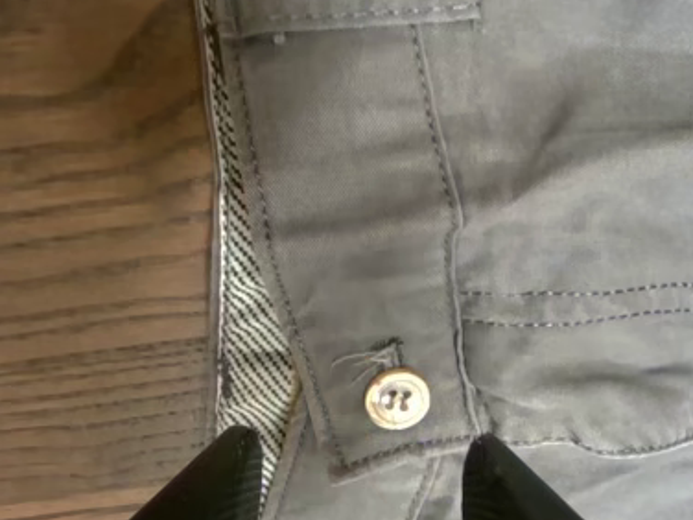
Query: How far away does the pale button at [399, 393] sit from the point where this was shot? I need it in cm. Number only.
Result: 14.9
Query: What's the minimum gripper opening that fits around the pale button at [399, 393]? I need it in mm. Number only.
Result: 16
